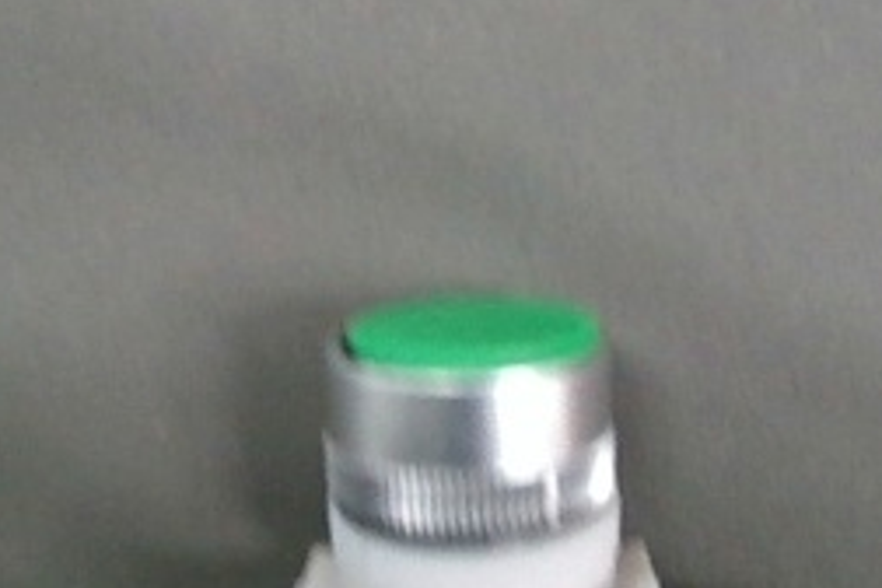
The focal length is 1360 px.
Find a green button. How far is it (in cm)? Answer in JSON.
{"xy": [442, 334], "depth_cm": 12.7}
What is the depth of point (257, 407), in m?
0.14
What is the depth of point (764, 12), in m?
0.14
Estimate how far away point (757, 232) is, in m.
0.14
